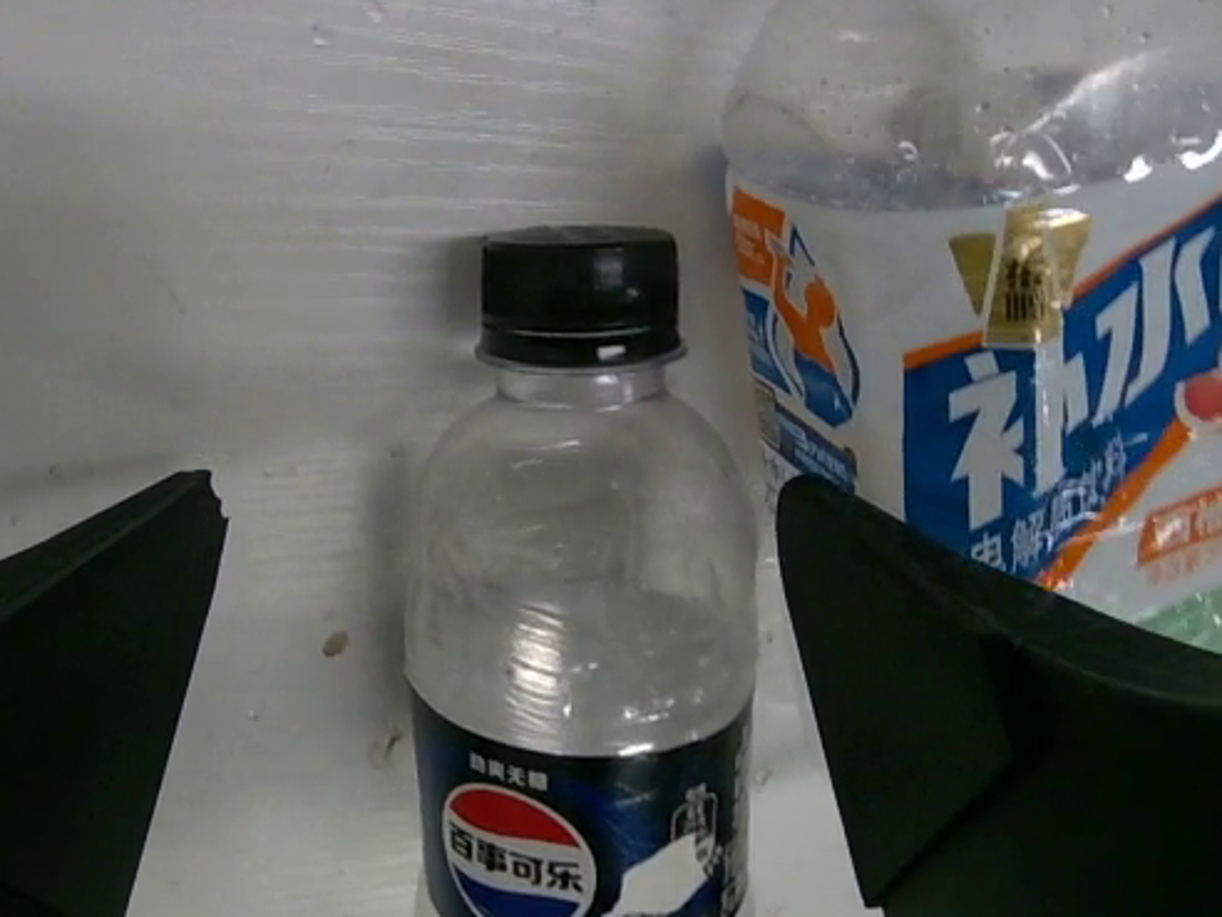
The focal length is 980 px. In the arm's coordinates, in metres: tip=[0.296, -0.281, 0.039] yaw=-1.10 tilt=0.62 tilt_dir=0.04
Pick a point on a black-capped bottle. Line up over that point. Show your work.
Black-capped bottle: pixel (582, 721)
Where the gripper would land: (495, 492)
Error right in the picture: about 0.006 m
Error up in the picture: about -0.026 m
Picture right, in the arm's axes = (cos(yaw), sin(yaw)) = (cos(-1.10), sin(-1.10)) = (0.454, -0.891)
Picture up, in the arm's axes = (-sin(yaw), cos(yaw)) = (0.891, 0.454)
Move = error right * picture right + error up * picture up = 0.006 * (0.454, -0.891) + (-0.026) * (0.891, 0.454) = (-0.020, -0.017) m
New position = tip + move = (0.296, -0.281) + (-0.020, -0.017) = (0.276, -0.298) m
Length of the move = sqrt((-0.020)^2 + (-0.017)^2) = 0.026 m
Lined up already (within 0.02 m)? 0.026 >= 0.02, so no
